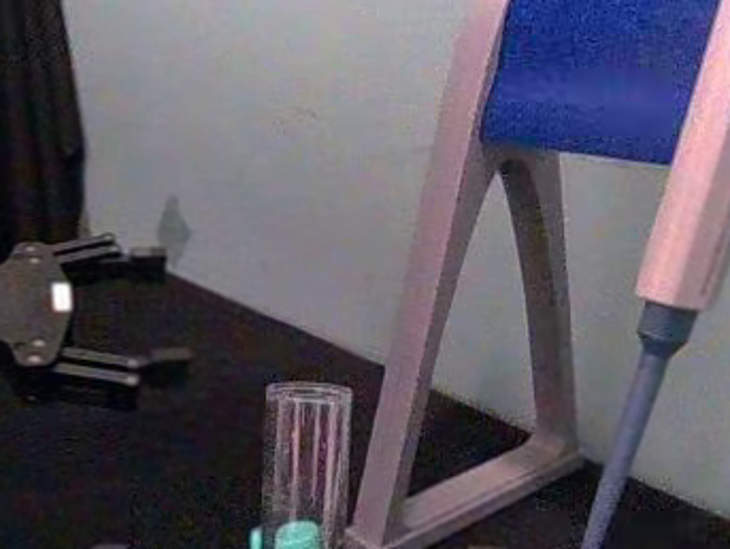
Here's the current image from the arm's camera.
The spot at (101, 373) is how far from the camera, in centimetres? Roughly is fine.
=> 35 cm
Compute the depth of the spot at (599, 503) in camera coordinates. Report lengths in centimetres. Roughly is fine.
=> 31 cm
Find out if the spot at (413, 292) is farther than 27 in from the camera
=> No
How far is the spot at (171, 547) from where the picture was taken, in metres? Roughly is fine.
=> 0.41 m
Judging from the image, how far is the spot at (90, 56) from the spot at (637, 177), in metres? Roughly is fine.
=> 0.65 m
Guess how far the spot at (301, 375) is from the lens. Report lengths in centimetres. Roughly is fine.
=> 62 cm
